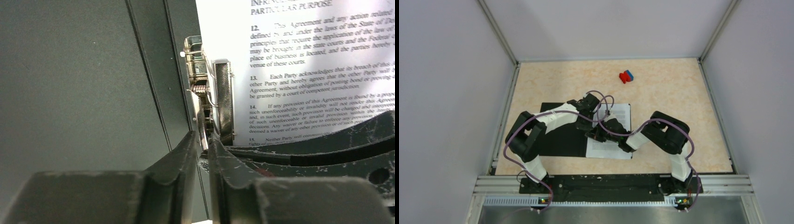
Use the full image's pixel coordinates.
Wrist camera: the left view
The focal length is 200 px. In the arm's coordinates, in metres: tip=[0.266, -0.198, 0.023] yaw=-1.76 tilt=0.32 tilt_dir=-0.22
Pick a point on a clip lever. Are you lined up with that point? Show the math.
Clip lever: at (199, 112)
Going straight down, the gripper lands at: (201, 133)
Offset right in the image ≈ -0.001 m
Offset up in the image ≈ 0.018 m
Image right, in the arm's axes = (cos(yaw), sin(yaw)) = (cos(-1.76), sin(-1.76)) = (-0.188, -0.982)
Image up, in the arm's axes = (-sin(yaw), cos(yaw)) = (0.982, -0.188)
Move = offset right × image right + offset up × image up = -0.001 × (-0.188, -0.982) + 0.018 × (0.982, -0.188) = (0.018, -0.002) m
Goal = tip + move = (0.266, -0.198) + (0.018, -0.002) = (0.284, -0.200) m
Distance to move = √(0.018² + (-0.002)²) = 0.018 m
Lined up (within 0.02 m)? 0.018 < 0.02, so yes
